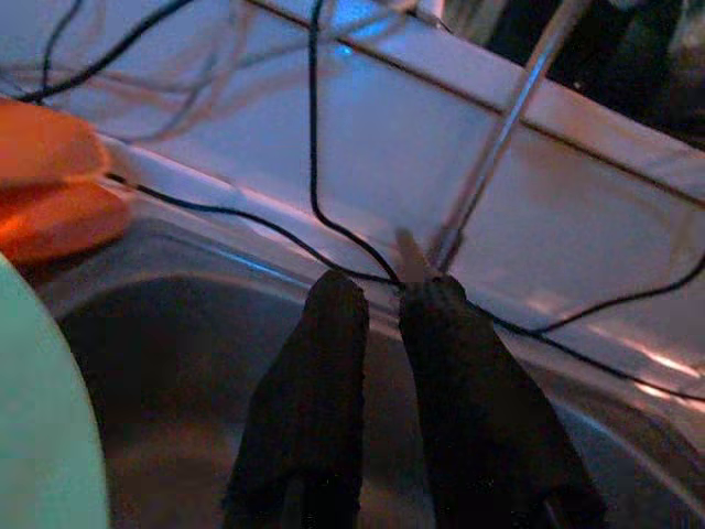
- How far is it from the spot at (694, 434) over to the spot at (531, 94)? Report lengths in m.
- 0.362 m
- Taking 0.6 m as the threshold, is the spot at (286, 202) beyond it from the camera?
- no
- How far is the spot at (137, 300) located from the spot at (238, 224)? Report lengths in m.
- 0.149 m
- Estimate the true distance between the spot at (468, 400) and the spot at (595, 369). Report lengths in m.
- 0.479 m
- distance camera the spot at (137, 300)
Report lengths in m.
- 0.300 m
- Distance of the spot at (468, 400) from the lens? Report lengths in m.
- 0.064 m
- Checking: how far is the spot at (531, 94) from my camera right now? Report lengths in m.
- 0.341 m
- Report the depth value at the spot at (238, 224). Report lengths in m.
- 0.430 m
